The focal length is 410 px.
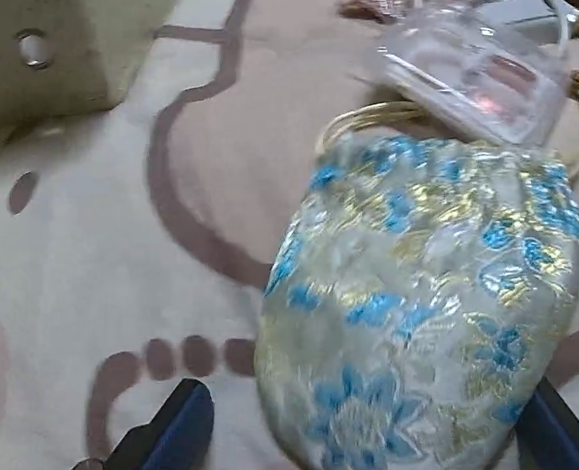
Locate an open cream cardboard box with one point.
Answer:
(16, 14)

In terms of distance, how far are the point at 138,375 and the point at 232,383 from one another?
0.099 feet

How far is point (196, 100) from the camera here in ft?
0.56

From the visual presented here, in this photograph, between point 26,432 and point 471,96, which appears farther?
point 471,96

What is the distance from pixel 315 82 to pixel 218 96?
0.136 ft

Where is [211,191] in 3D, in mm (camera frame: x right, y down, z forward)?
(-28, -16, 144)

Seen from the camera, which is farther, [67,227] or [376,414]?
[67,227]

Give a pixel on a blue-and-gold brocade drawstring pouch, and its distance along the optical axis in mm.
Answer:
(424, 309), 93 mm

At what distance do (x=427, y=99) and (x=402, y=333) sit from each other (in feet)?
0.30

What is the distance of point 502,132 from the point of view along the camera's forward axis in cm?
13.4

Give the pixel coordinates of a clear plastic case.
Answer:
[471, 81]

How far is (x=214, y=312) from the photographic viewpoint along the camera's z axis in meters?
0.12

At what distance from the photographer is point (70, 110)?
18.8cm

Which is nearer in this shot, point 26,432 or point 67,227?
point 26,432

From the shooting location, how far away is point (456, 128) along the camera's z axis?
0.455 ft

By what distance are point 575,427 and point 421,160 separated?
0.09m

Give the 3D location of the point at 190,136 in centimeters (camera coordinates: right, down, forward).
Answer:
(-4.0, -3.9, 15.9)

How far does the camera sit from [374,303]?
0.10 m

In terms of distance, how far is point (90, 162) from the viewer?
0.16 metres

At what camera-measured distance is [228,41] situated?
192mm
